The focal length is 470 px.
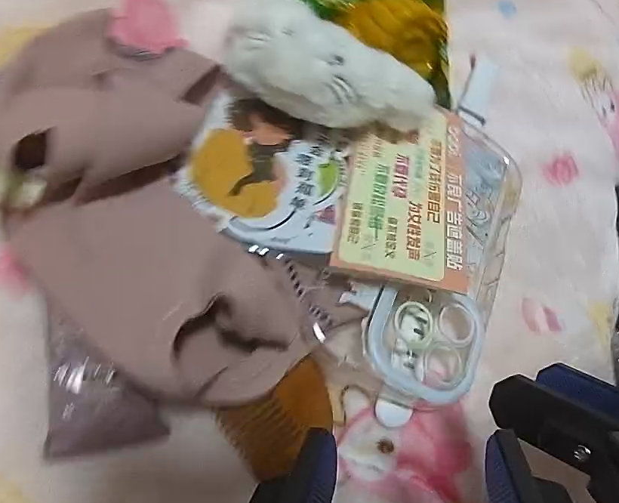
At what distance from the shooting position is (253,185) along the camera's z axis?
7.06 inches

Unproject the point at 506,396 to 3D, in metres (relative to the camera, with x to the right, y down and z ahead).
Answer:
(0.059, 0.044, 0.126)

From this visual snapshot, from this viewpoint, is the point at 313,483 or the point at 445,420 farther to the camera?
the point at 445,420

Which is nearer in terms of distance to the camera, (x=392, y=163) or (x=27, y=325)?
(x=27, y=325)

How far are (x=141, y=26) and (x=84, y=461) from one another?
0.589ft

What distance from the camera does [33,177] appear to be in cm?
13.6

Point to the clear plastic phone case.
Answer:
(425, 353)

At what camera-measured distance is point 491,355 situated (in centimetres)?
18.8

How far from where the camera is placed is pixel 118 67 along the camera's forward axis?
0.546ft

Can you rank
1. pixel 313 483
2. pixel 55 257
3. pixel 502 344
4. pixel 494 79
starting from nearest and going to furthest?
pixel 313 483
pixel 55 257
pixel 502 344
pixel 494 79

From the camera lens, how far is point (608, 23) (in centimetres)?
33.9

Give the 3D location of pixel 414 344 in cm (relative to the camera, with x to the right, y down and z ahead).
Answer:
(4.1, 3.6, 17.4)

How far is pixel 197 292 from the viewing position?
14.4cm

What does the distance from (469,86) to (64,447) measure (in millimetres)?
276

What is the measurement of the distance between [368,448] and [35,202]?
15.2cm

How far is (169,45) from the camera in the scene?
0.629 ft

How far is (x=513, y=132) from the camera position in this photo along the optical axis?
256mm

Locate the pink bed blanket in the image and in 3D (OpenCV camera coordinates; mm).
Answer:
(598,20), at (248, -228, 329)
